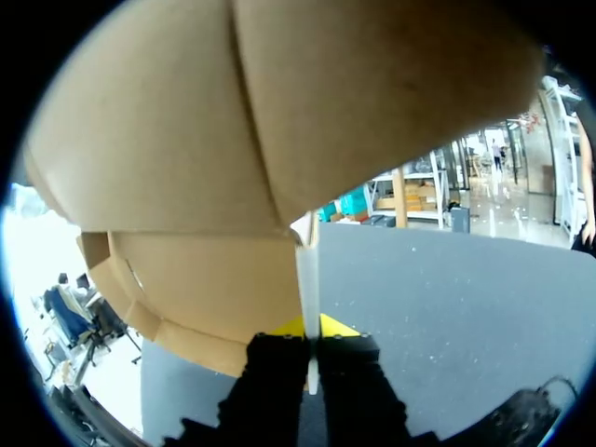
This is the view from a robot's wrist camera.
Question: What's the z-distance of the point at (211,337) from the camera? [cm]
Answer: 15.8 cm

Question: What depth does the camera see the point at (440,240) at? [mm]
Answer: 373 mm

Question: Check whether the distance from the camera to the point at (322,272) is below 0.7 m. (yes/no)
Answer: yes

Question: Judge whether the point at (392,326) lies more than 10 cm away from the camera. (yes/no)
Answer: yes

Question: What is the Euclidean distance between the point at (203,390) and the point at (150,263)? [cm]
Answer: 18.0 cm

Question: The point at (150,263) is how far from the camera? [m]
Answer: 0.121 m

